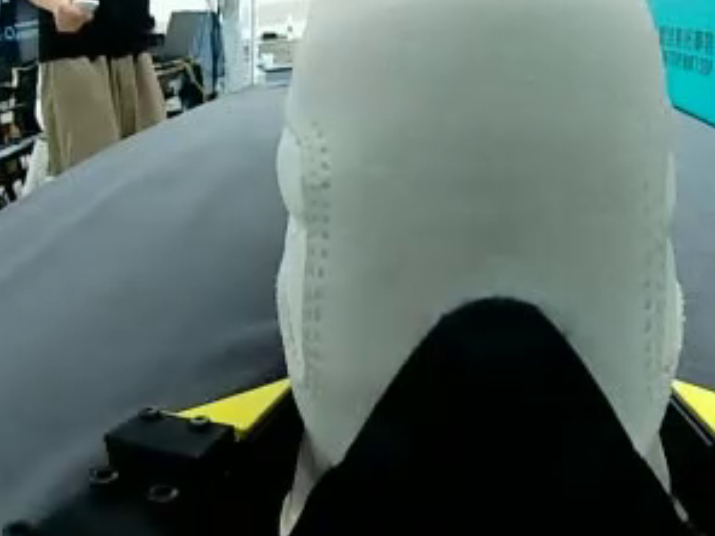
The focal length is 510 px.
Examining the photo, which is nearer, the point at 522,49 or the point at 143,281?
the point at 522,49

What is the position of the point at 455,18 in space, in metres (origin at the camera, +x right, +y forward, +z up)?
(0.013, 0.068, 0.037)

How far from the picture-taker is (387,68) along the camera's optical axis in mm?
72

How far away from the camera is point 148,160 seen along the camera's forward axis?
45.6 cm

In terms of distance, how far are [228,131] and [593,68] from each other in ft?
1.670

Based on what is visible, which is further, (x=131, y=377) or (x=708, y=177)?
(x=708, y=177)

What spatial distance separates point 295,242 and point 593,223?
0.049m

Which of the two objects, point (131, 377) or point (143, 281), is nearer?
point (131, 377)

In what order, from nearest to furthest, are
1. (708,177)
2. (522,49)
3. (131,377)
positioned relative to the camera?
(522,49), (131,377), (708,177)

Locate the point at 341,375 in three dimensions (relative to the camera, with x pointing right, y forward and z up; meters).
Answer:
(-0.003, 0.085, -0.018)

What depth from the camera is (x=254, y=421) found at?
9.7 centimetres

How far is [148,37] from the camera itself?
1.335 metres

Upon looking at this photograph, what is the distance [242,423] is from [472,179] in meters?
0.064

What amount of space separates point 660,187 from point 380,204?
46 millimetres

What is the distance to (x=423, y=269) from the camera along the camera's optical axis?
0.076 metres

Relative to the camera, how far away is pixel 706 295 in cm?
16.0

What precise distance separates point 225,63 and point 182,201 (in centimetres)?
203.4

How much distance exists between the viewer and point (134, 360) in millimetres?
176

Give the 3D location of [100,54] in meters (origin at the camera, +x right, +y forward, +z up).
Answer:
(-0.745, 1.187, 0.539)

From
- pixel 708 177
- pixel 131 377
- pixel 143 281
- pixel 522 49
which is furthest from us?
pixel 708 177

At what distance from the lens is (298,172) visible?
0.274 feet

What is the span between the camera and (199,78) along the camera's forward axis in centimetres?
220.4

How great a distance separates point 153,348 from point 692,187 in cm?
30.0
